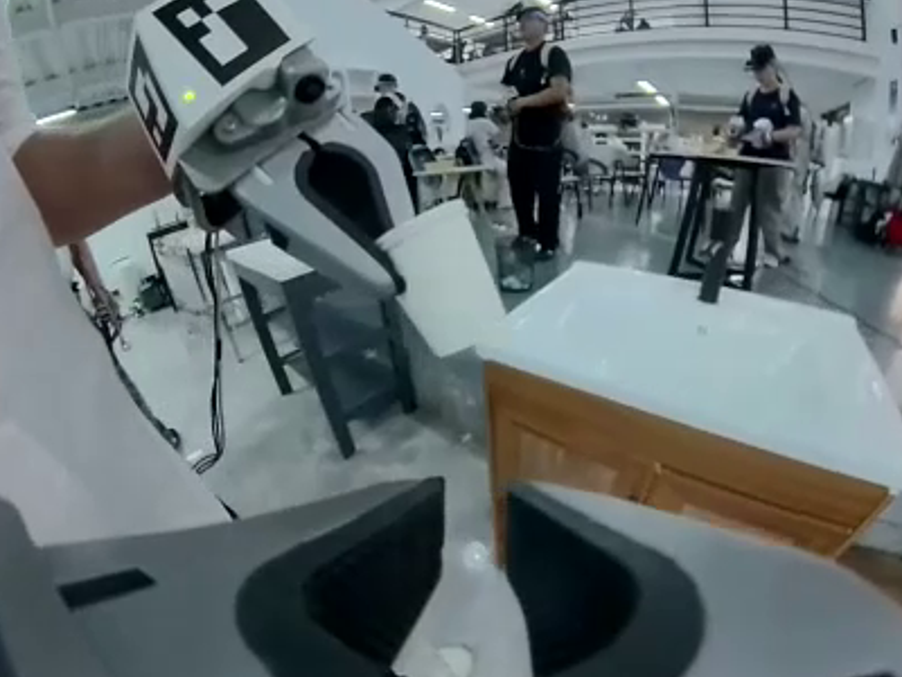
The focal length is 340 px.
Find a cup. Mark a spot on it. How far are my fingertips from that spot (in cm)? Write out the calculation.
Where the fingertips would meet: pixel (459, 470), depth ≈ 10.7 cm
Cup: pixel (438, 276), depth ≈ 19.6 cm
Ahead = object depth - fingertip depth = 19.6 - 10.7 = 8.9 cm
Right of the fingertips ≈ -1.8 cm
Down from the fingertips ≈ -7.2 cm
Straight-line distance = sqrt(ahead^2 + right^2 + down^2) = sqrt(8.9^2 + (-1.8)^2 + (-7.2)^2) = 11.6 cm
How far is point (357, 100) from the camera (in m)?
3.472
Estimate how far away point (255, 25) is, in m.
0.119
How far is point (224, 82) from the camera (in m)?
0.114
